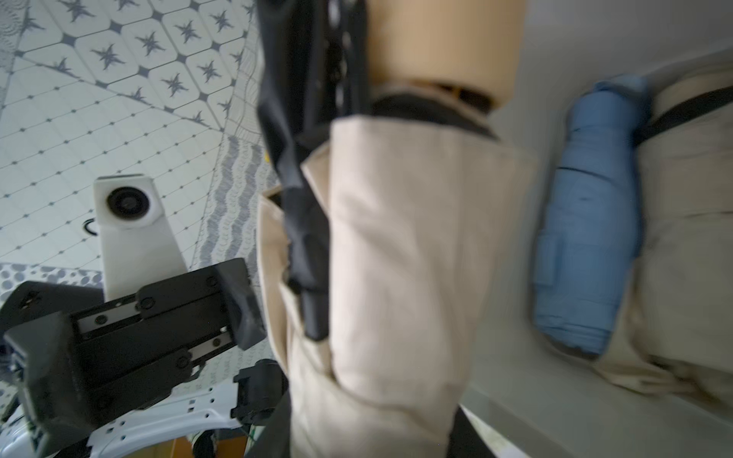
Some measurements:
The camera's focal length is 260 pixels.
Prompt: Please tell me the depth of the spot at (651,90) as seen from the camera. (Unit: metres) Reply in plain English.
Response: About 0.167 metres from the camera.

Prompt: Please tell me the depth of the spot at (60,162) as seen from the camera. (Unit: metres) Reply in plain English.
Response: About 0.498 metres from the camera.

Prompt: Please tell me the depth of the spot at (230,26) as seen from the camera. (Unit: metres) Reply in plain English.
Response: About 0.616 metres from the camera.

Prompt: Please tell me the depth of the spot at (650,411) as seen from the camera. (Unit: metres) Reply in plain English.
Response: About 0.125 metres from the camera.

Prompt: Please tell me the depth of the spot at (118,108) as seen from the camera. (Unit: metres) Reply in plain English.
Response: About 0.531 metres from the camera.

